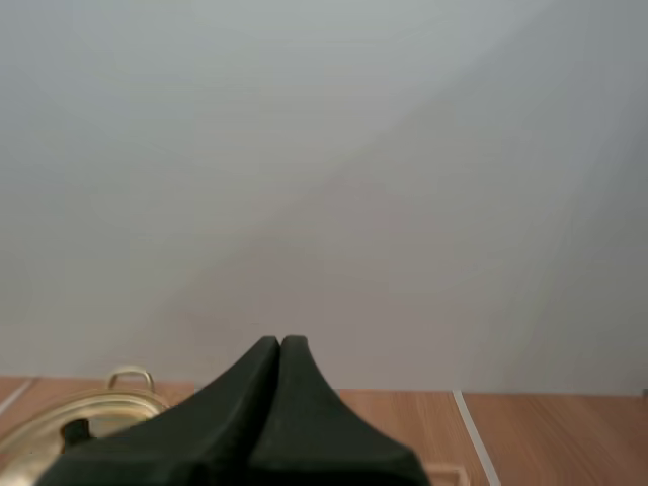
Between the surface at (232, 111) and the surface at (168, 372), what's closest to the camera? surface at (232, 111)
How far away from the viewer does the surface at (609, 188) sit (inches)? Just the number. 18.1
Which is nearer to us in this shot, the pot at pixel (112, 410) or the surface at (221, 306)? pot at pixel (112, 410)
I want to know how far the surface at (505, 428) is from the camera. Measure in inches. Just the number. 18.9
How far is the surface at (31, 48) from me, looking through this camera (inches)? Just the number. 17.0
